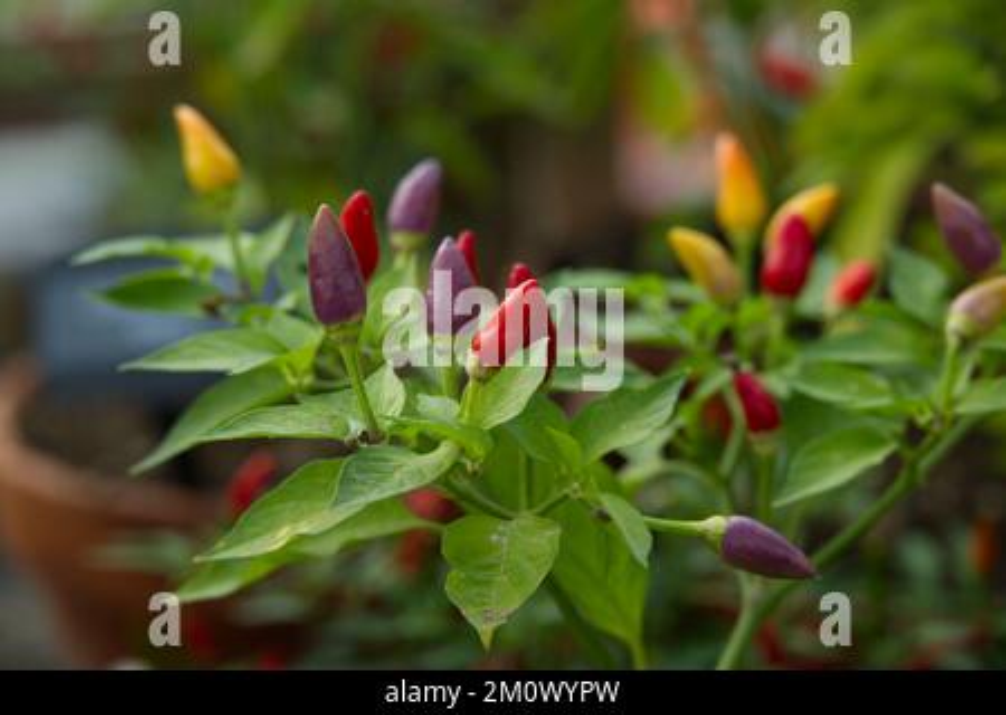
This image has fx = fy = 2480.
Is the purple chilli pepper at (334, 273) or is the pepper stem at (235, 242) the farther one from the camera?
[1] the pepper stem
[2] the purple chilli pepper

1

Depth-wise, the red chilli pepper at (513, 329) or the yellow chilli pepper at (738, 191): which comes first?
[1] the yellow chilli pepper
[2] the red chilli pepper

2

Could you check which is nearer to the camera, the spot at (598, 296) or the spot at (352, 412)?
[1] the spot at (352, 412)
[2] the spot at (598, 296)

1

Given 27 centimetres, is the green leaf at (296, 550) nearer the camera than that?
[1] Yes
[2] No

2

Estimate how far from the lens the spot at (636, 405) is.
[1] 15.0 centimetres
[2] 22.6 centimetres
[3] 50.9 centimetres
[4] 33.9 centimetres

3

